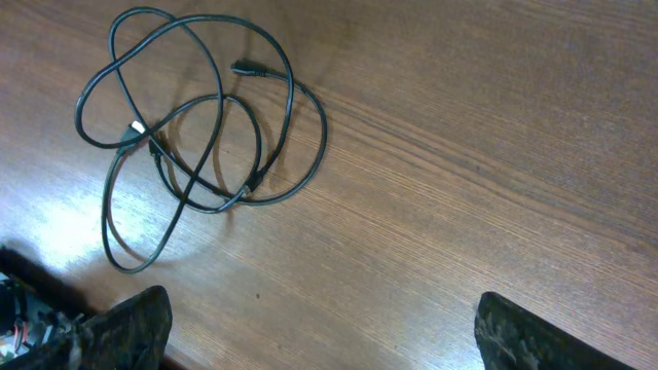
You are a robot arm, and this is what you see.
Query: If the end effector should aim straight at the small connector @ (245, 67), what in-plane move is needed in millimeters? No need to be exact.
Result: The horizontal and vertical correction to target the small connector @ (245, 67) is 95 mm left and 35 mm up.
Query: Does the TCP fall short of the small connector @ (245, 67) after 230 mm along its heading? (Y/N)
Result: Y.
